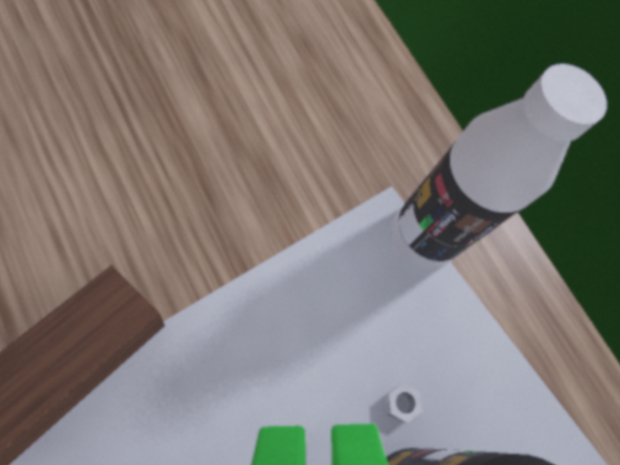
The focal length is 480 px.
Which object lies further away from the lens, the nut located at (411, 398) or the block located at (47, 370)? The nut
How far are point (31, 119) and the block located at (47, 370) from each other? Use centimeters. 17.5 centimeters
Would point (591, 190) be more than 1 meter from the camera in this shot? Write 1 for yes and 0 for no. 0
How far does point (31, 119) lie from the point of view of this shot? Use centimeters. 32.3 centimeters
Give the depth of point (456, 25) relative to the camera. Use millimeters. 790 millimeters
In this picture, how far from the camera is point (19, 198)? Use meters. 0.301 meters
